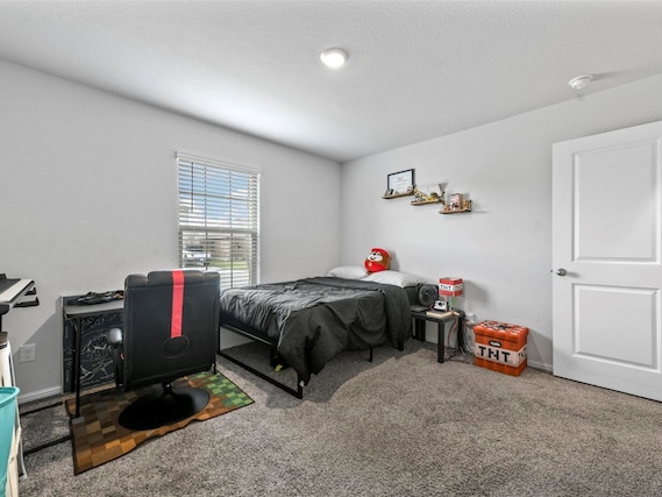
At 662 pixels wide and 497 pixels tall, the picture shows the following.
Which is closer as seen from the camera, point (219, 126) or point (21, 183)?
point (21, 183)

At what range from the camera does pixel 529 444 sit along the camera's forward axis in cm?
180

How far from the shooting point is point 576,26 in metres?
1.80

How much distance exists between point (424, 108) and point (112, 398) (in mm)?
3572

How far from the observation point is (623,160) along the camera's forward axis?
7.76 ft

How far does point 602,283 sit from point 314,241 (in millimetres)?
3179

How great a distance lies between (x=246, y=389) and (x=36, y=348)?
5.24ft

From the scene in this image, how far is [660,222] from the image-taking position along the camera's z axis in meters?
2.23

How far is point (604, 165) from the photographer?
245 centimetres

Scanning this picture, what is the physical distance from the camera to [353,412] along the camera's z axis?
7.11ft

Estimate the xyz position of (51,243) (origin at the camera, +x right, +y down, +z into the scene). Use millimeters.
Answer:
(-2153, -37, 2489)

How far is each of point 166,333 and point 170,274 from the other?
382mm

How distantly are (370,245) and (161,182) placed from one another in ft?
8.75

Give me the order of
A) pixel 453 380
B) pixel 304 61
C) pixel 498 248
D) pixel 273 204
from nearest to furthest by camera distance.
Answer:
pixel 304 61
pixel 453 380
pixel 498 248
pixel 273 204

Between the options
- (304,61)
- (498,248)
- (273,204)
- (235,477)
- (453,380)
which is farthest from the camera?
(273,204)

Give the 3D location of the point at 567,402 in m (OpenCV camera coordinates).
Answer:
(1.76, 1.14, 2.26)

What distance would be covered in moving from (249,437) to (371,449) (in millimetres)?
743

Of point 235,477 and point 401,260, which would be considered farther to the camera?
point 401,260

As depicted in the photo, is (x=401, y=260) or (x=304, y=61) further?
(x=401, y=260)

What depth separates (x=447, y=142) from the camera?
3.59 metres

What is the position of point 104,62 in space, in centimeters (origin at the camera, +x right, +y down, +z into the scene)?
(-162, -133, 229)

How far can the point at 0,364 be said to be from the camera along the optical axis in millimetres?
1305

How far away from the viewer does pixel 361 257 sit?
4561 mm
